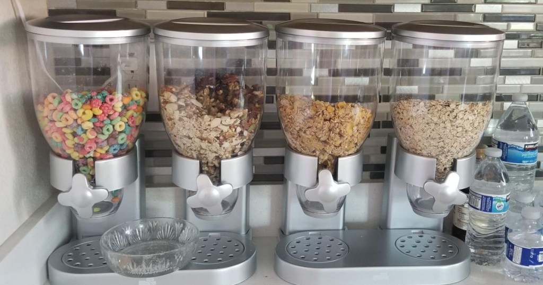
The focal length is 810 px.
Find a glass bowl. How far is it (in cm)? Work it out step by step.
Location: (150, 246)
Edges: (103, 252), (198, 239)
Apparent size = sqrt((198 - 103)**2 + (252 - 239)**2) = 96 px
Actual size ~ 14.8 cm
Distance from the camera = focal length * actual size / apparent size = 810 * 14.8 / 96 = 124.9 cm
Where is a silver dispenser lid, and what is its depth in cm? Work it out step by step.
Location: (87, 26)
Edges: (26, 25), (150, 27)
Apparent size = sqrt((150 - 26)**2 + (27 - 25)**2) = 124 px
Actual size ~ 17.1 cm
Distance from the camera = focal length * actual size / apparent size = 810 * 17.1 / 124 = 111.7 cm
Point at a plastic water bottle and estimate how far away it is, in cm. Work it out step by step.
Location: (488, 210)
Edges: (483, 265), (492, 148)
Apparent size = sqrt((492 - 483)**2 + (265 - 148)**2) = 117 px
Actual size ~ 19.2 cm
Distance from the camera = focal length * actual size / apparent size = 810 * 19.2 / 117 = 132.9 cm
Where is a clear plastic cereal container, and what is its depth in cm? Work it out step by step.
Location: (89, 88)
Edges: (81, 15), (103, 215)
Apparent size = sqrt((103 - 81)**2 + (215 - 15)**2) = 201 px
Actual size ~ 28.3 cm
Distance from the camera = focal length * actual size / apparent size = 810 * 28.3 / 201 = 114.0 cm
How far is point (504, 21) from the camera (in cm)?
134.7
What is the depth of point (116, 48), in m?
1.129
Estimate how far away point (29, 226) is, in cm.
116.9
